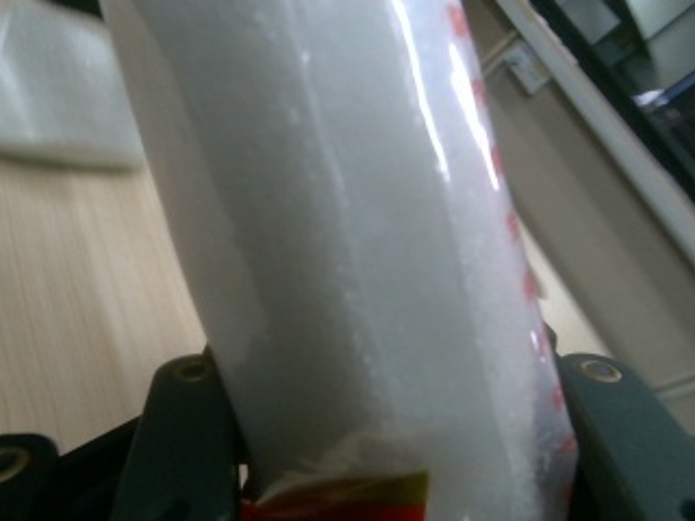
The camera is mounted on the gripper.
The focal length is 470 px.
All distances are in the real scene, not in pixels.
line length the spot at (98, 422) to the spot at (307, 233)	12.3 cm
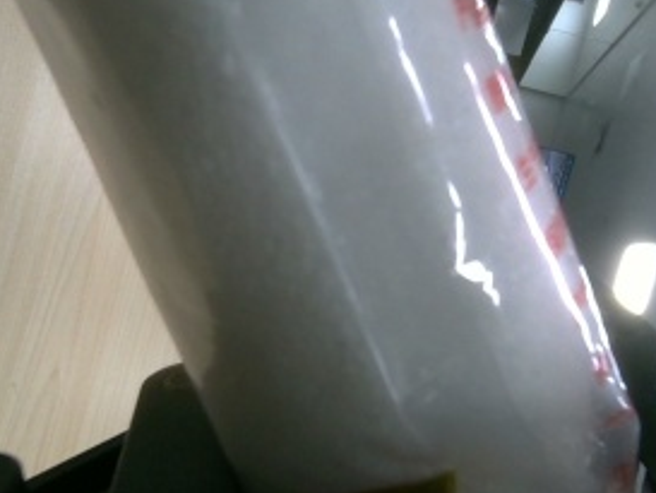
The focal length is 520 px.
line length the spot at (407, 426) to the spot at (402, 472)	0.6 cm
